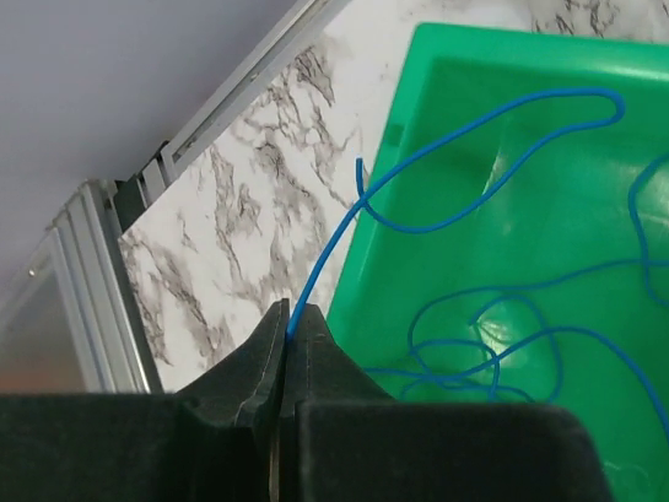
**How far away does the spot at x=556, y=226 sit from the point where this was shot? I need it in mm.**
Roughly 196 millimetres.

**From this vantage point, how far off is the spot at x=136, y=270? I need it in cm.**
Roughly 37.6 centimetres.

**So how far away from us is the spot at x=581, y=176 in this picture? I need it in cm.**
Roughly 19.0 centimetres.

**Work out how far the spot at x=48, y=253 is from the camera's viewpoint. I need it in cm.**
Roughly 46.3 centimetres.

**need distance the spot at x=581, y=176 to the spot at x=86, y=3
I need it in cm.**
Roughly 27.1 centimetres.

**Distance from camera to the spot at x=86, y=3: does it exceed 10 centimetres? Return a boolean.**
True

